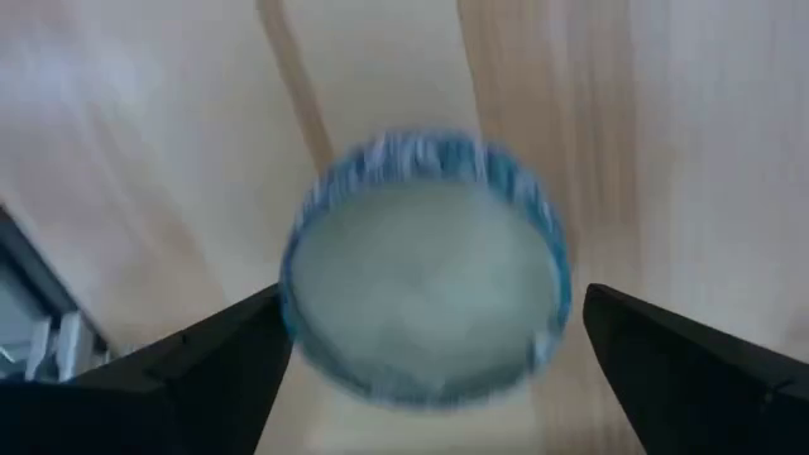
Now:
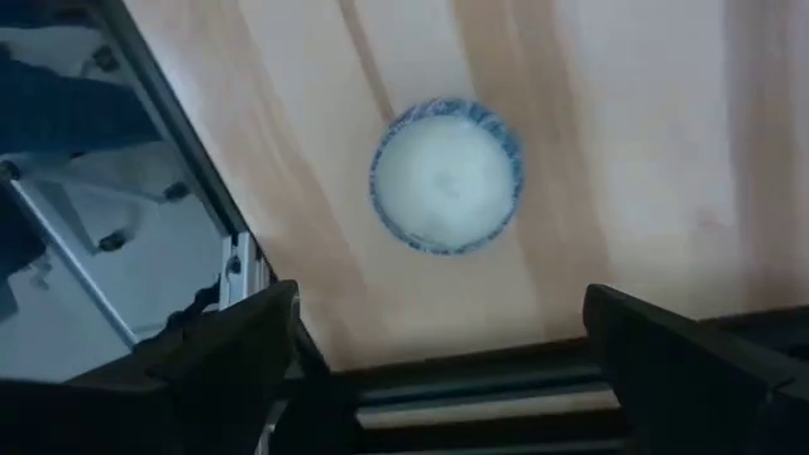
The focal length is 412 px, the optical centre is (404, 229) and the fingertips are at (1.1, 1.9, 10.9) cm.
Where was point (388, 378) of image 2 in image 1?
out of view
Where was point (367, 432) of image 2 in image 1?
out of view
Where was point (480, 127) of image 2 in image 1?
[513, 201]
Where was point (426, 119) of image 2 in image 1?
[399, 182]
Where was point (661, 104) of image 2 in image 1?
out of view
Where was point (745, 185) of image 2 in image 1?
out of view
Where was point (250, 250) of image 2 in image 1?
[82, 340]
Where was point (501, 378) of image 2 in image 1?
out of view
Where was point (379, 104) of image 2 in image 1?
[311, 137]
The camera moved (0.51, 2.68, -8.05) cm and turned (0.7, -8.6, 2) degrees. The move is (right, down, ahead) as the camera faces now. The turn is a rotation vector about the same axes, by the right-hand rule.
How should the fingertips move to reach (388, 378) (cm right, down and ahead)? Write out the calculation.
In image 1: out of view, so can't triangulate
Estimated depth ≈ 24.5 cm
Right of the camera = (x - centre x) · depth / focal length = (388 - 404) · 24.5 / 412 = -1.0 cm
Down from the camera = (y - centre y) · depth / focal length = (378 - 229) · 24.5 / 412 = 8.9 cm
From the fingertips = (right, down, depth) - fingertips = (-1.0, 8.9, 24.5) - (1.1, 1.9, 10.9) = (-2.1, 7.0, 13.6) cm
Would the fingertips close on that exact spot? no
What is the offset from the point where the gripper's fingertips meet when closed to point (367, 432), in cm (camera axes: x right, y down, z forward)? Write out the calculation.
In image 1: out of view, so can't triangulate
Estimated depth ≈ 27.1 cm
Right of the camera ≈ -2.4 cm
Down from the camera ≈ 13.5 cm
From the fingertips = (right, down, depth) - fingertips = (-2.4, 13.5, 27.1) - (1.1, 1.9, 10.9) = (-3.5, 11.6, 16.2) cm
Would the fingertips close on that exact spot? no
